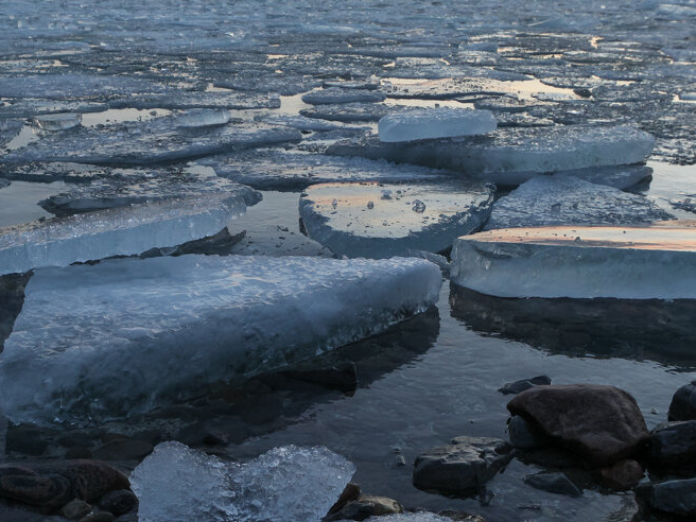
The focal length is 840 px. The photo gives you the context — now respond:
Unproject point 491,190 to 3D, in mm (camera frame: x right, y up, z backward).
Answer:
(497, 246, -2959)

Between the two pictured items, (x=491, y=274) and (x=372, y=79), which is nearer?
(x=491, y=274)

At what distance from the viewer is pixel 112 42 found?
883 cm

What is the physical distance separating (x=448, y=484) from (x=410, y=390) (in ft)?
1.08

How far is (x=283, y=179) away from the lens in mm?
3170

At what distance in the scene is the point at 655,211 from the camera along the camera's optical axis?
2.78 meters

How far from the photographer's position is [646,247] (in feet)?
7.11

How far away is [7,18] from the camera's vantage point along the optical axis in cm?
1214

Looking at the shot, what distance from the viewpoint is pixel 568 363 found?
1.79m

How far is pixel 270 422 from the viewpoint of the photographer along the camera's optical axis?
59.8 inches

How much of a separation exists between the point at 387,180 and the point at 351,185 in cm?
26

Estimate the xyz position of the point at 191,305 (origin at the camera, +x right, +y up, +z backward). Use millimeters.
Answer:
(-322, -91, -1717)

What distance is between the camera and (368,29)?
10956 mm

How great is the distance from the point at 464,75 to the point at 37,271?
4.82m

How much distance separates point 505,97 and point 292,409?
4.04 metres

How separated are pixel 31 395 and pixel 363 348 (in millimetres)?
705

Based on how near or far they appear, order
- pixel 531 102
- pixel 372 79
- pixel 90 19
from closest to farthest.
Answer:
1. pixel 531 102
2. pixel 372 79
3. pixel 90 19

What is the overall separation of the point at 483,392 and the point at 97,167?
7.34ft

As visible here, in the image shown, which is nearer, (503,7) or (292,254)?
(292,254)

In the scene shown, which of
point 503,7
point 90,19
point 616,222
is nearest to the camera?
point 616,222

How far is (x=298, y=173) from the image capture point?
326 cm

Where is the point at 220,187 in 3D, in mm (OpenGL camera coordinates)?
(-465, 268, -3022)

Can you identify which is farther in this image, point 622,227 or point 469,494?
point 622,227
